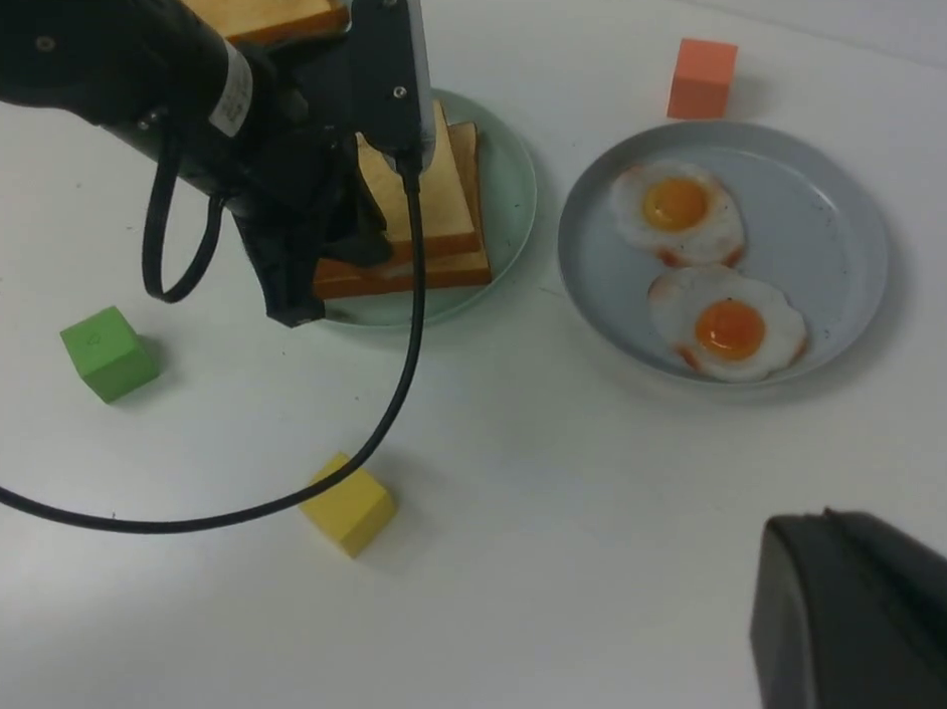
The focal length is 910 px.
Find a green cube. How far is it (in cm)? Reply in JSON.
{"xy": [106, 353], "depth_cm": 50.3}
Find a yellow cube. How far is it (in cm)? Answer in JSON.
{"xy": [347, 509], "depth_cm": 45.3}
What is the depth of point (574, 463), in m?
0.495
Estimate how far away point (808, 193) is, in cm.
56.6
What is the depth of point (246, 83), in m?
0.366
